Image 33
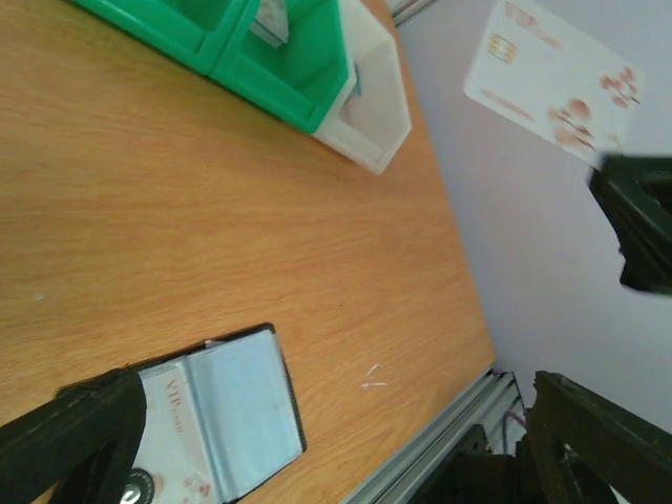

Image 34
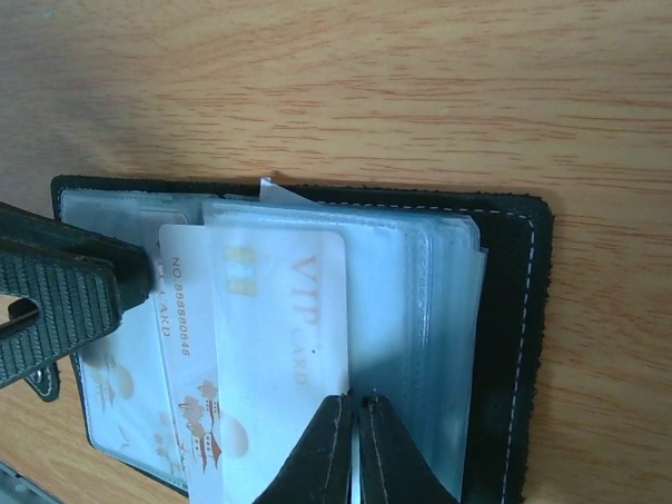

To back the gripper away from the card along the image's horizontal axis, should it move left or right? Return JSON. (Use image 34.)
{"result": "right"}

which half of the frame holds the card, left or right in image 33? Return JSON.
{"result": "right"}

